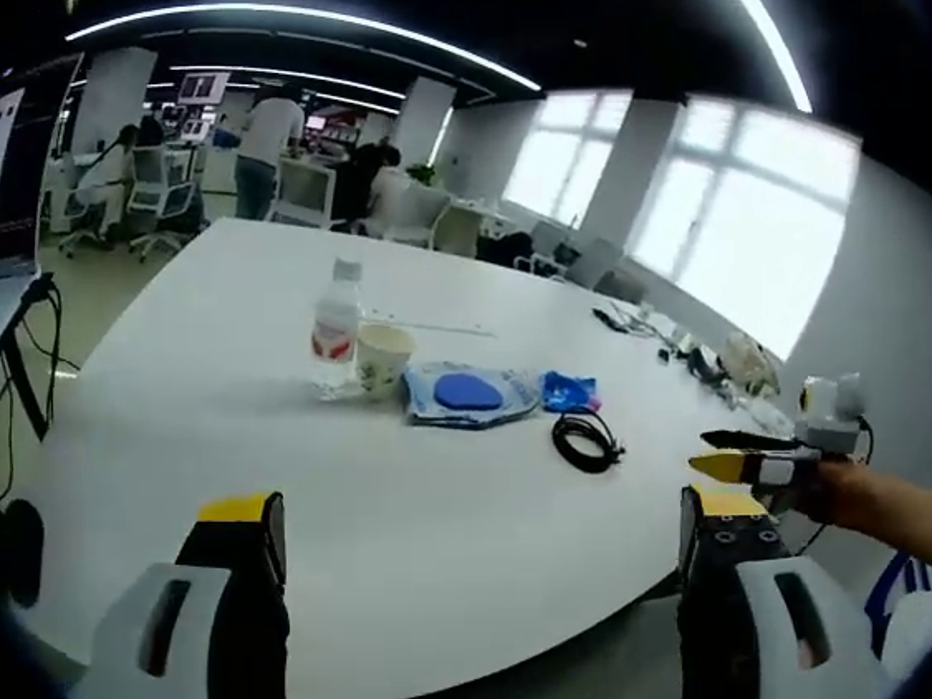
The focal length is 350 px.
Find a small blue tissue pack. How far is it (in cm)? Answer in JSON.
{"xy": [449, 393], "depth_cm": 48.7}
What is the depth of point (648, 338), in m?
1.247
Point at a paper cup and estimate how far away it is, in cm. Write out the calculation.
Pixel: (383, 347)
Opposite edges: (383, 398), (387, 326)
Size in pixels = sqrt((387 - 383)^2 + (398 - 326)^2) = 72 px
Real size: about 9.4 cm
Distance = focal length * real size / size in pixels = 350 * 9.4 / 72 = 45.7 cm
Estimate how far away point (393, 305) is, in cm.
71.4
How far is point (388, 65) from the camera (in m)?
4.166
